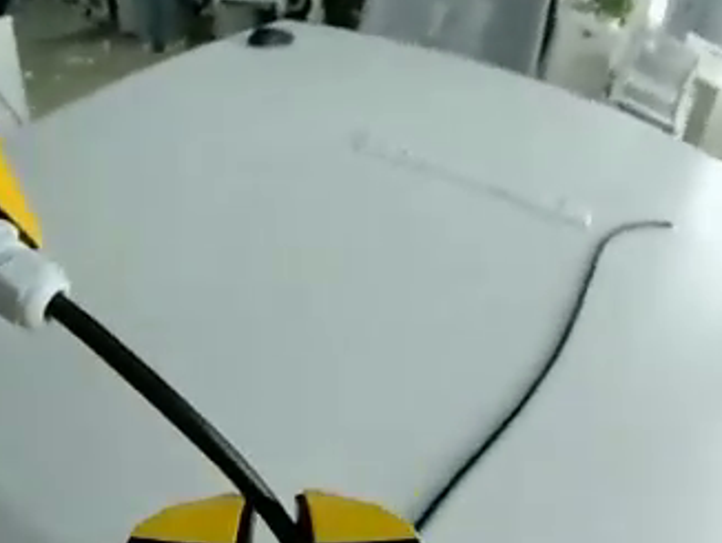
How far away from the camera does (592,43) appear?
2589mm

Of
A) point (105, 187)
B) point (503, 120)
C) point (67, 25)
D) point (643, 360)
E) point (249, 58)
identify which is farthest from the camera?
point (67, 25)

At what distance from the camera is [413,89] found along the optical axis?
0.760 metres

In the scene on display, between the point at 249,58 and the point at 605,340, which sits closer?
the point at 605,340

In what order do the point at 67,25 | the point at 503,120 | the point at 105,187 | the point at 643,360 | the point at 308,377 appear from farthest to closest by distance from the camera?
the point at 67,25 → the point at 503,120 → the point at 105,187 → the point at 643,360 → the point at 308,377

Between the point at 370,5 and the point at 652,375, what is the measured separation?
3.330 feet

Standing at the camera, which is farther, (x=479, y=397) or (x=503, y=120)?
(x=503, y=120)

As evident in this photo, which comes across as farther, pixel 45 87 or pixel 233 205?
pixel 45 87

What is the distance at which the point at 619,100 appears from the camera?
2467 millimetres

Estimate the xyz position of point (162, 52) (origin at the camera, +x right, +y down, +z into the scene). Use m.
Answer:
(-1.425, -1.679, 3.034)

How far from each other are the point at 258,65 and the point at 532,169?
51.1 cm

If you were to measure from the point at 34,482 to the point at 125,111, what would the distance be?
54.0cm

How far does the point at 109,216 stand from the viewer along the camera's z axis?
397 millimetres

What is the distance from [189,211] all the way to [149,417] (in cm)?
22.3

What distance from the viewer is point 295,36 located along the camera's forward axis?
38.20 inches

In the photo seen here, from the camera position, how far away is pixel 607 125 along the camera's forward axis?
828 millimetres

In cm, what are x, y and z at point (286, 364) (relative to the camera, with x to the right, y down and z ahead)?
(-4.8, 6.2, 30.7)

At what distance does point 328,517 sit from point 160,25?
368.8 centimetres

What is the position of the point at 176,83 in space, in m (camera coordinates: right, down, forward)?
(-0.290, -0.312, 0.679)

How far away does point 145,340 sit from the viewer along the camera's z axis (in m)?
0.300

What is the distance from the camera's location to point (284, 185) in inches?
18.64

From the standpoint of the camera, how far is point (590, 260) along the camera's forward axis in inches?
17.96

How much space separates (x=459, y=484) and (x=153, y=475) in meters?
0.179
